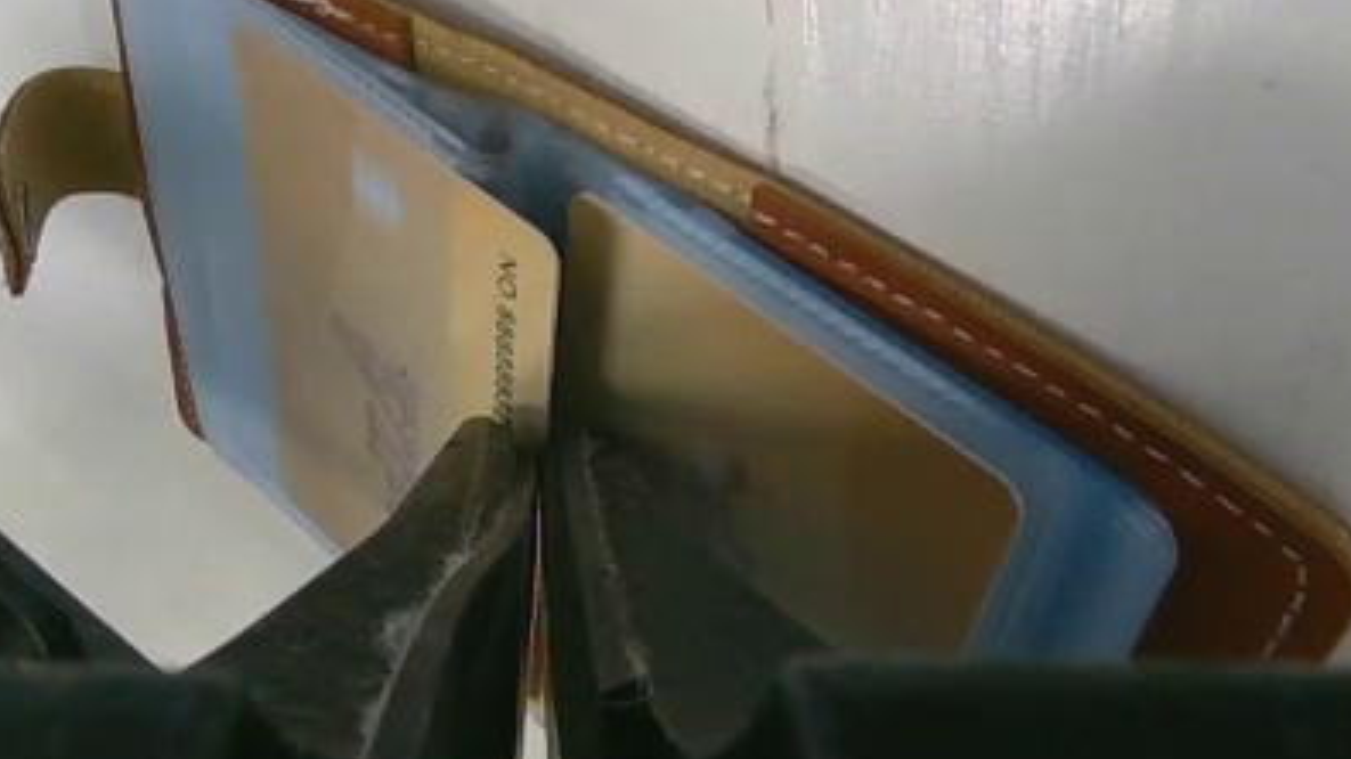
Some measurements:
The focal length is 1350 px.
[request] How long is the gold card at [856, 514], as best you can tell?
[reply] 0.052 m.
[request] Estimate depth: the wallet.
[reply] 0.149 m.
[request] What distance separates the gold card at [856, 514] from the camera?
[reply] 0.126 m.
